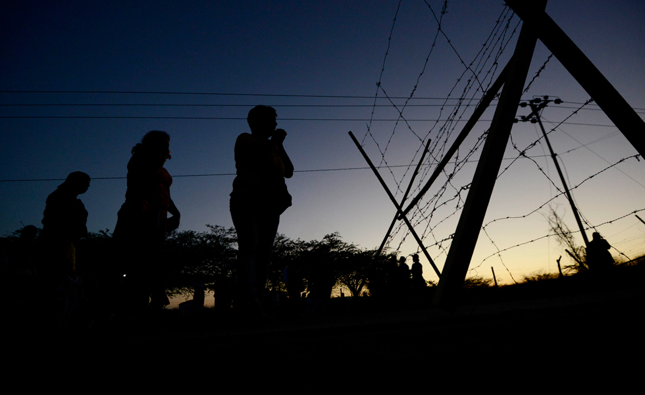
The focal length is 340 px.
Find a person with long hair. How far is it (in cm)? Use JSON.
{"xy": [147, 218], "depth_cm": 288.2}
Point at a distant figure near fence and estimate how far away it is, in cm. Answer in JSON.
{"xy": [258, 202], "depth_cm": 279.0}
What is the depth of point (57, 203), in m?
3.27
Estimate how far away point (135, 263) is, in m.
2.81
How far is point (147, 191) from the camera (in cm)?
289.2
